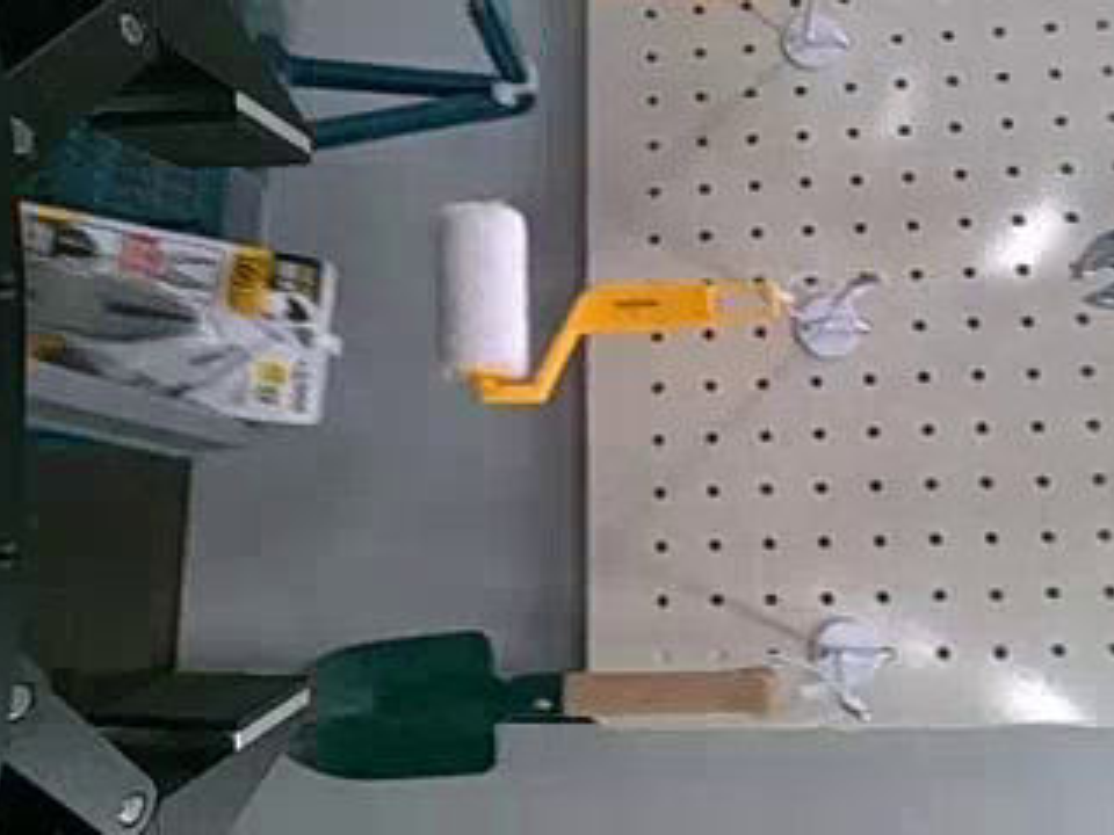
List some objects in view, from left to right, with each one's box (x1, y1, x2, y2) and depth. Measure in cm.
1. teal plastic basket: [21, 125, 226, 237]; 31.7 cm
2. yellow paint roller: [439, 202, 790, 407]; 33.0 cm
3. white hook: [773, 619, 898, 724]; 38.5 cm
4. white hook: [790, 271, 881, 358]; 41.3 cm

